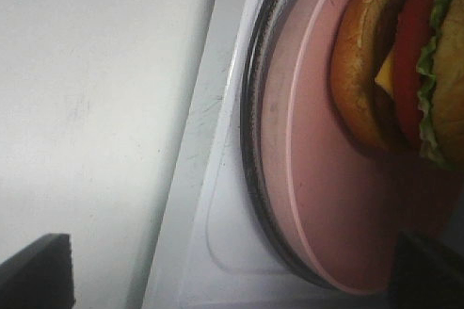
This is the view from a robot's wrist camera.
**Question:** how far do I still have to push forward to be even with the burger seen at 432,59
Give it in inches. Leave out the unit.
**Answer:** 5.3

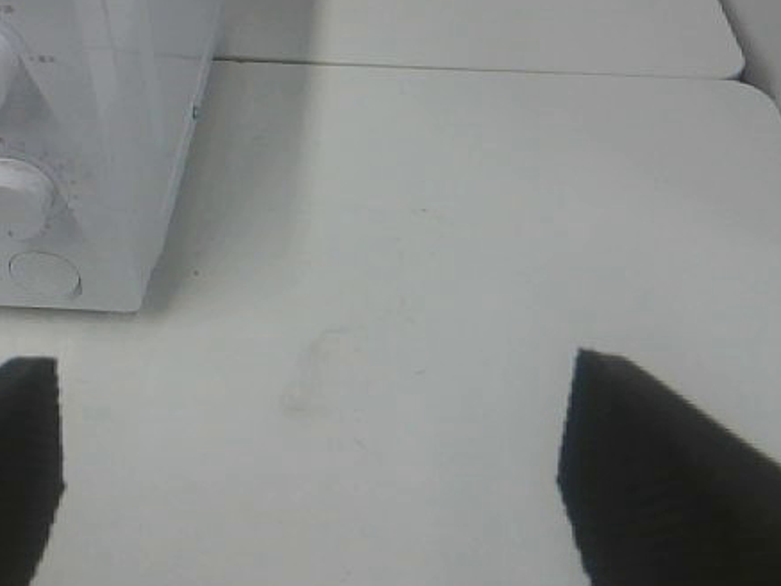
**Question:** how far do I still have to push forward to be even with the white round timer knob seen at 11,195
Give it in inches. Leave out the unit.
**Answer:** 10.5

